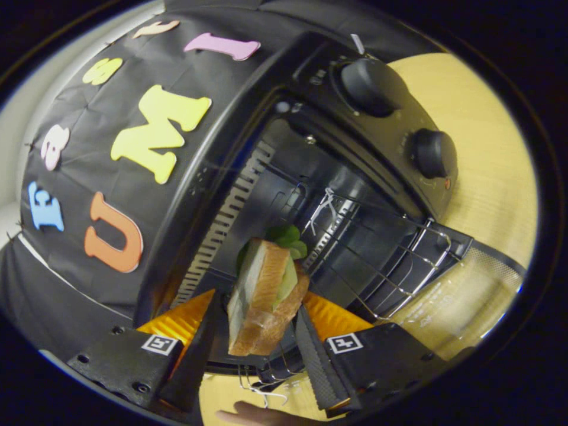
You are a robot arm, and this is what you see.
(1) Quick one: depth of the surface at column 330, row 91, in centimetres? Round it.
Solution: 7 cm
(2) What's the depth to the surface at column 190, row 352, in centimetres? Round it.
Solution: 5 cm
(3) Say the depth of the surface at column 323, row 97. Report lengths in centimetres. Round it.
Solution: 7 cm
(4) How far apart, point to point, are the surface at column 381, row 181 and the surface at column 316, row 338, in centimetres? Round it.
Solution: 10 cm
